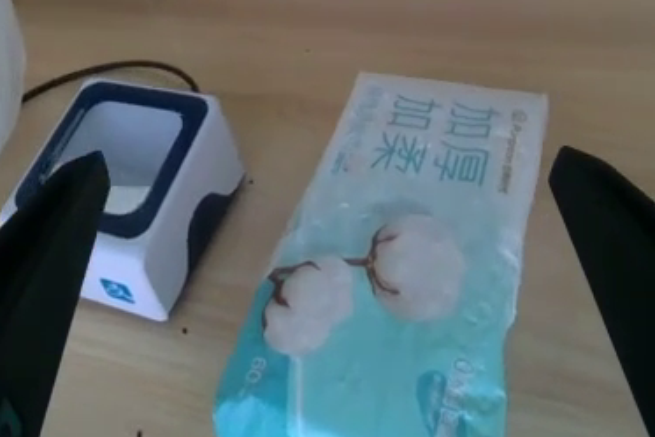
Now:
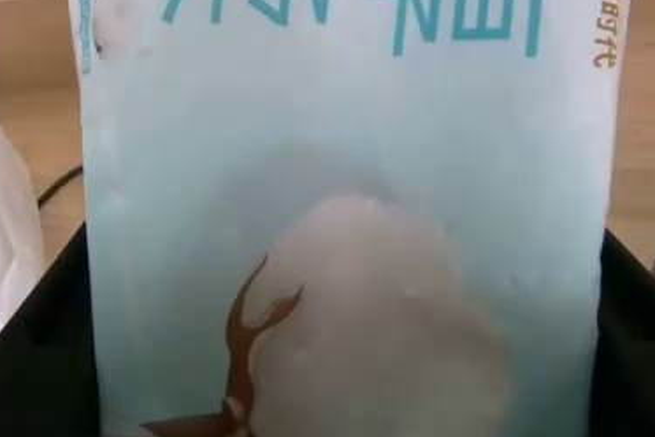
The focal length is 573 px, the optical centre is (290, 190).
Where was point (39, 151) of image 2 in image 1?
[44, 56]
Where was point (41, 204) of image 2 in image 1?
[29, 100]
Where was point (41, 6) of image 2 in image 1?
out of view
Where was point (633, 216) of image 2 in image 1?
hidden
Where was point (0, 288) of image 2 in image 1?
out of view
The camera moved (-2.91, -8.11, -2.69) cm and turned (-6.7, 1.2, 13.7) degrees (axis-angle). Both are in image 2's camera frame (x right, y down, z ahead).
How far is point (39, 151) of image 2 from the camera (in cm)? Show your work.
In image 1: (44, 56)
Lens distortion: small
Corrected for the turn = (44, 56) rotated by (6.7, -1.2, -13.7) degrees = (-12, 49)
Shift in y = 49 − 151 = -102 px
Pixels from centre = 49 − 190 = -141 px
Depth = (focal length × move down − pixels from centre × move ahead) / shift = (573 × (-8.11) − (-141) × (-2.69)) / (-102) = (-4647.03 − 379.29) / (-102) = -5026.32 / (-102) = 49.3 cm
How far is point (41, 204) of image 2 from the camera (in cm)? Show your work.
In image 1: (29, 100)
Lens distortion: small
Corrected for the turn = (29, 100) rotated by (6.7, -1.2, -13.7) degrees = (-13, 98)
Shift in y = 98 − 204 = -106 px
Pixels from centre = 98 − 190 = -92 px
Depth = (focal length × move down − pixels from centre × move ahead) / shift = (573 × (-8.11) − (-92) × (-2.69)) / (-106) = (-4647.03 − 247.48) / (-106) = -4894.51 / (-106) = 46.2 cm
